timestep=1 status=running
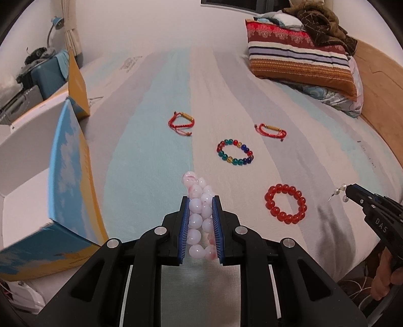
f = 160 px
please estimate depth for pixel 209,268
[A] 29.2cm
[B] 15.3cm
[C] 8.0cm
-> [B] 15.3cm
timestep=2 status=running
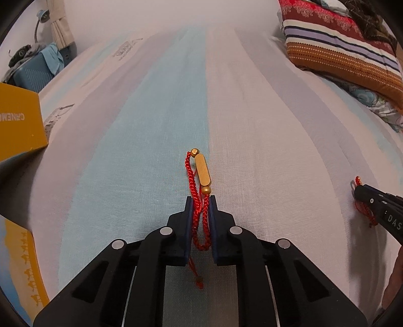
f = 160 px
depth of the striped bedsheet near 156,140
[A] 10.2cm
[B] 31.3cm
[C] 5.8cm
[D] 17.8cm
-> [D] 17.8cm
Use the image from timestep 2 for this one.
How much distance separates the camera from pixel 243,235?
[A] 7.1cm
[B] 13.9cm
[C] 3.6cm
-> [A] 7.1cm
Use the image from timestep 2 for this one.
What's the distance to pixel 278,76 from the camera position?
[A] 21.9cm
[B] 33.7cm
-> [B] 33.7cm
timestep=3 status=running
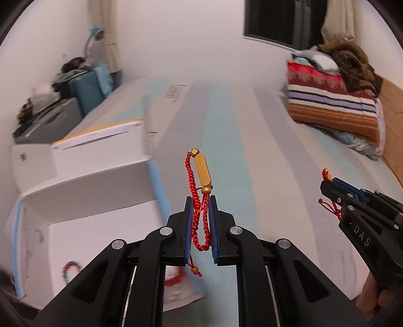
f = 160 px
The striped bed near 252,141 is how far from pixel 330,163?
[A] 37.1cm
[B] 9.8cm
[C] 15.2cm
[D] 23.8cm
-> [A] 37.1cm
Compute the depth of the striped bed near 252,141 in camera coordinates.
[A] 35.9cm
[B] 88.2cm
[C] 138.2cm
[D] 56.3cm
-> [D] 56.3cm
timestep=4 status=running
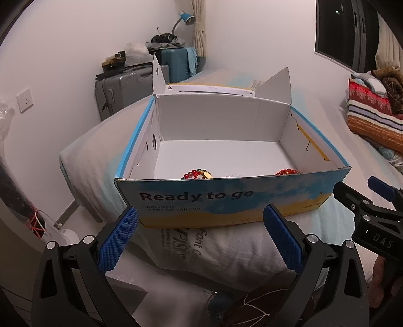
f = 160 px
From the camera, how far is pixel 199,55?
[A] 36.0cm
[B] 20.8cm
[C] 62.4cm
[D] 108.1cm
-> [D] 108.1cm
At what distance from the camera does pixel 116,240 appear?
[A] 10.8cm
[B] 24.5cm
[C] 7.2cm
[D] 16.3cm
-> [C] 7.2cm
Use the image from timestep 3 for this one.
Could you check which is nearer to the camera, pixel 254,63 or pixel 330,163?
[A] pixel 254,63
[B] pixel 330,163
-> [B] pixel 330,163
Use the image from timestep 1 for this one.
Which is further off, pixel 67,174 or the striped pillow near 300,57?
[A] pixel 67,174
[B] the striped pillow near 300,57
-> [B] the striped pillow near 300,57
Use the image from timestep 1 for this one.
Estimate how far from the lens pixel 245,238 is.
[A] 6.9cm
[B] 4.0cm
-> [A] 6.9cm
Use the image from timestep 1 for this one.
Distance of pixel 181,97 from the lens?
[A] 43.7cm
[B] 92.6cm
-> [A] 43.7cm
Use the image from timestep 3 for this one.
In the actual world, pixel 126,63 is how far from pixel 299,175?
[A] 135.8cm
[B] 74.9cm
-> [A] 135.8cm
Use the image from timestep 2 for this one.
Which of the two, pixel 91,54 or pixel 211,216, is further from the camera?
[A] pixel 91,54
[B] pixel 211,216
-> [A] pixel 91,54
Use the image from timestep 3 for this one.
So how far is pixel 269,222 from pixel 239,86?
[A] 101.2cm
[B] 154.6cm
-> [A] 101.2cm
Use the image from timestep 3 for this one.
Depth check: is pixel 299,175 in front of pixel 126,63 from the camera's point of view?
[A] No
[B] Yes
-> [B] Yes
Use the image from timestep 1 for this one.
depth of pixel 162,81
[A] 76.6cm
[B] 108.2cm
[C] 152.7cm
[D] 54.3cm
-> [D] 54.3cm
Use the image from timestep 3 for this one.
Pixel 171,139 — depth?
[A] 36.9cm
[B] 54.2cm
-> [B] 54.2cm
